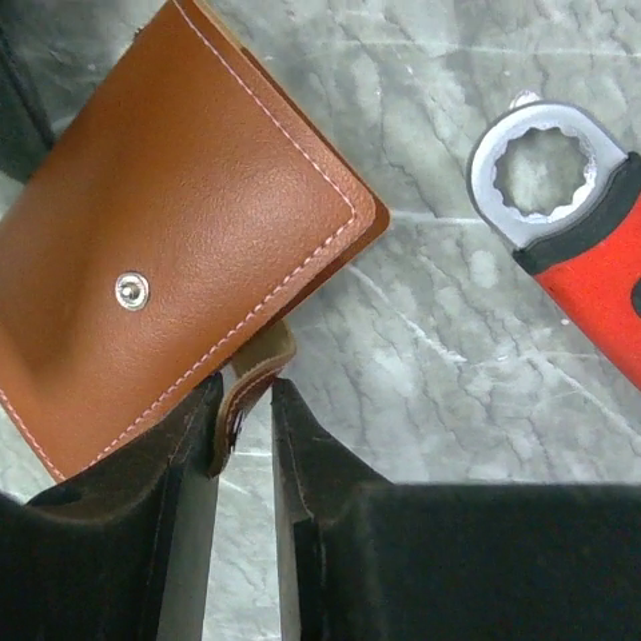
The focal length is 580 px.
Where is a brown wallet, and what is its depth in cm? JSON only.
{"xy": [195, 210], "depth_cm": 12.3}
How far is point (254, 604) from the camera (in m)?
0.204
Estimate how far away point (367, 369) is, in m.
0.166
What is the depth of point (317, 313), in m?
0.164
